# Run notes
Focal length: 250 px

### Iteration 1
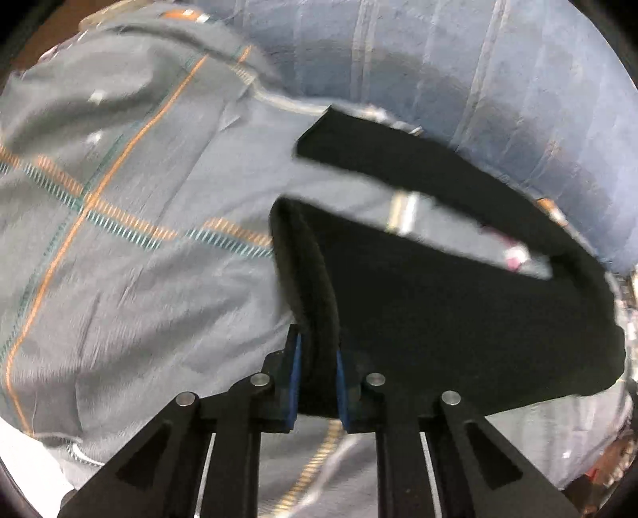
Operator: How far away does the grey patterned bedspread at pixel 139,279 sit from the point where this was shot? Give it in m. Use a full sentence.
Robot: Relative to the camera, the grey patterned bedspread at pixel 139,279 sits at a depth of 0.125 metres.
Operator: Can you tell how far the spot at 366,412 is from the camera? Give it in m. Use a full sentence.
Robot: Seen from the camera, the spot at 366,412 lies at a depth of 0.067 metres.

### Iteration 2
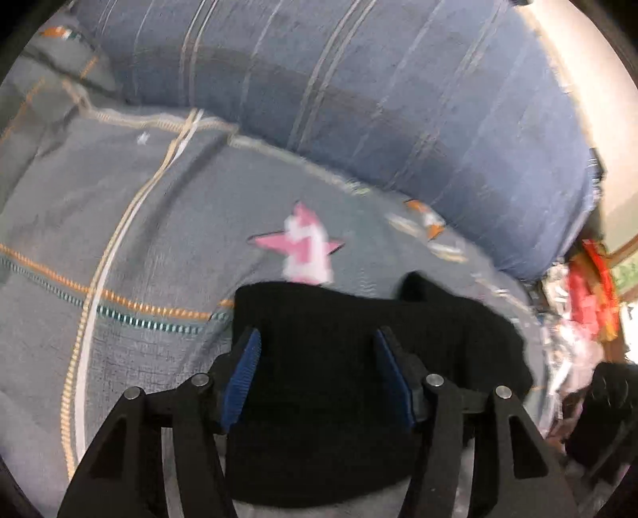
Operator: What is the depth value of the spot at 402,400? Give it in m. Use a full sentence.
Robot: From the lens, the spot at 402,400 is about 0.074 metres away.
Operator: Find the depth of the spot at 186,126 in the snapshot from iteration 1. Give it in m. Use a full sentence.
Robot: The spot at 186,126 in the snapshot from iteration 1 appears at a camera distance of 0.170 metres.
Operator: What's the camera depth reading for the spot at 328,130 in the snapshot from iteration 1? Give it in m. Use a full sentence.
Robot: The camera depth at the spot at 328,130 in the snapshot from iteration 1 is 0.223 metres.
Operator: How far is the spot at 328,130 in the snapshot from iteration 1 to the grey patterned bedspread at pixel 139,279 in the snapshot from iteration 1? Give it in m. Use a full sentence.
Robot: The vector from the spot at 328,130 in the snapshot from iteration 1 to the grey patterned bedspread at pixel 139,279 in the snapshot from iteration 1 has a length of 0.216 metres.
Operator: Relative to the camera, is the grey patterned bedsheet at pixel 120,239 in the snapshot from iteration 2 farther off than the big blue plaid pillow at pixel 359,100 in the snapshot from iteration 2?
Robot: No.
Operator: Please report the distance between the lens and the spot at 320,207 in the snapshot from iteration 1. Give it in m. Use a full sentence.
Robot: Measured from the camera, the spot at 320,207 in the snapshot from iteration 1 is 0.167 metres away.
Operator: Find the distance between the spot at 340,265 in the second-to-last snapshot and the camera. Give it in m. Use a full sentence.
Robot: From where the picture was taken, the spot at 340,265 in the second-to-last snapshot is about 0.149 metres away.
